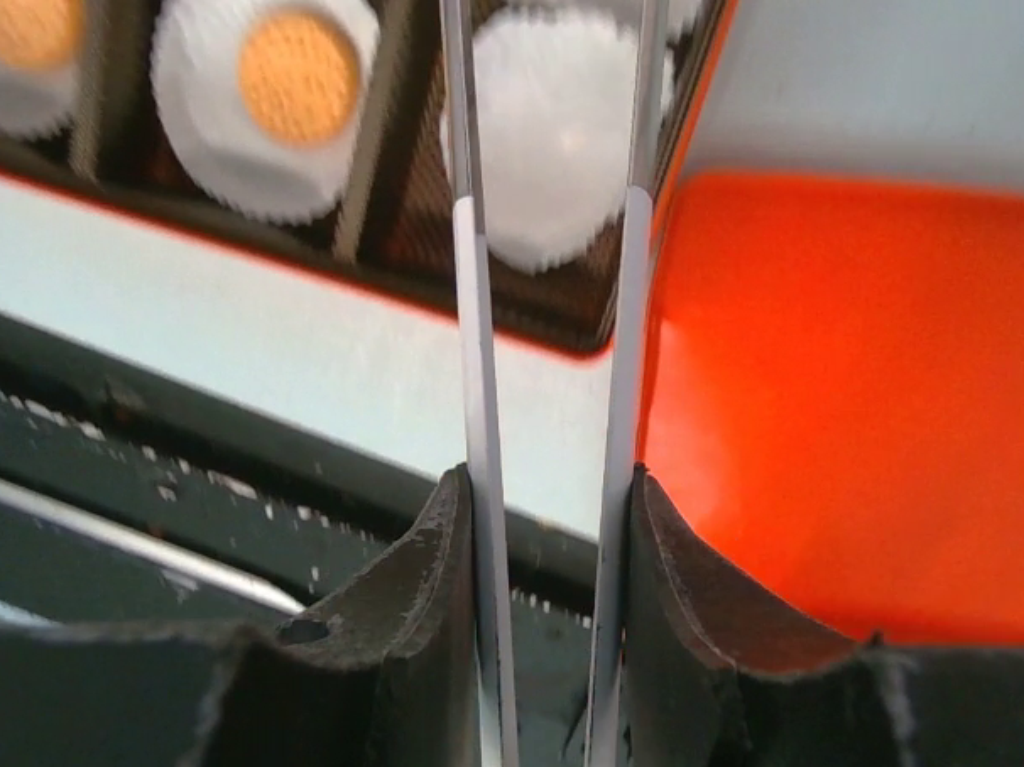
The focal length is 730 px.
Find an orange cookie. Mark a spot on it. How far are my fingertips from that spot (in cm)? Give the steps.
Where the fingertips would meet: pixel (557, 488), depth ≈ 14.9 cm
Orange cookie: pixel (298, 66), depth ≈ 27.9 cm
Ahead = object depth − fingertip depth = 27.9 − 14.9 = 13.0 cm
Right of the fingertips ≈ -10.1 cm
Down from the fingertips ≈ -14.8 cm
Straight-line distance = √(ahead² + right² + down²) = √(13.0² + (-10.1)² + (-14.8)²) = 22.1 cm
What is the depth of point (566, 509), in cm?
34.4
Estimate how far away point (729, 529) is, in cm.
33.9
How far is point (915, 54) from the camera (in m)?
0.274
